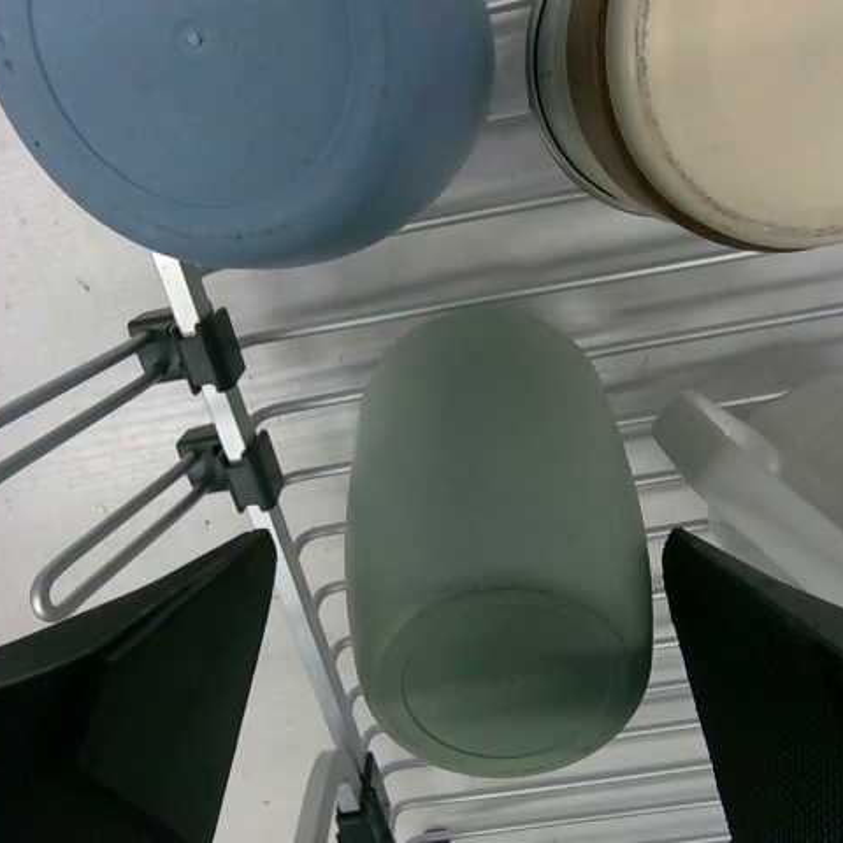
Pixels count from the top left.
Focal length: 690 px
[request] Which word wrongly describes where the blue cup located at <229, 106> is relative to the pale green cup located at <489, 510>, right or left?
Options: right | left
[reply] right
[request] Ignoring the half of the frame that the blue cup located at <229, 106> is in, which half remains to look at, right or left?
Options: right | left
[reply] right
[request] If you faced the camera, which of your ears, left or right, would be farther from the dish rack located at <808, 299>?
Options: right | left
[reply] right
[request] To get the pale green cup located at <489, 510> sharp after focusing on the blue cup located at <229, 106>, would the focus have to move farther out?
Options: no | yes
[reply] yes
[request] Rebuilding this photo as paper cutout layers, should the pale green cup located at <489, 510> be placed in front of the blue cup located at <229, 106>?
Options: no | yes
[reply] no
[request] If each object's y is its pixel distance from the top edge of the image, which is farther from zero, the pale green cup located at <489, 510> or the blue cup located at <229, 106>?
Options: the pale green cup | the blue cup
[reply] the pale green cup
